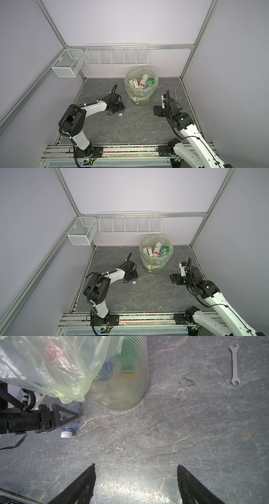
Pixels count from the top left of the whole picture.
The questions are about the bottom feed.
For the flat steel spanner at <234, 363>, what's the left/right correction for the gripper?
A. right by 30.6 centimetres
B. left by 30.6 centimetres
A.
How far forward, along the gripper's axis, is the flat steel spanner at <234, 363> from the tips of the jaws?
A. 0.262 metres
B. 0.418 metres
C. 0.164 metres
A.
